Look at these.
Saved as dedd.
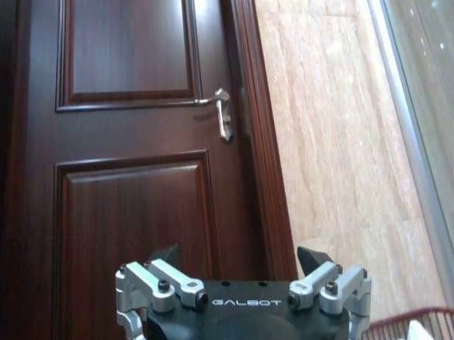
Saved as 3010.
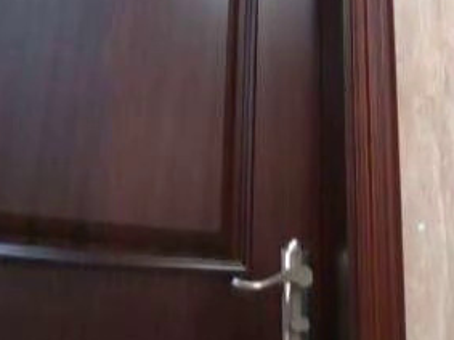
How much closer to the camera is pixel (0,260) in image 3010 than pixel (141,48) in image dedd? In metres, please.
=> 0.128 m
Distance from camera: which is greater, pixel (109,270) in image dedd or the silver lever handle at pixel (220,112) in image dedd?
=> The silver lever handle at pixel (220,112) in image dedd
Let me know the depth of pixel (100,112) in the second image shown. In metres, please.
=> About 0.763 m
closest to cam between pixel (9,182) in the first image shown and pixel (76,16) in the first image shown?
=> Pixel (9,182) in the first image shown
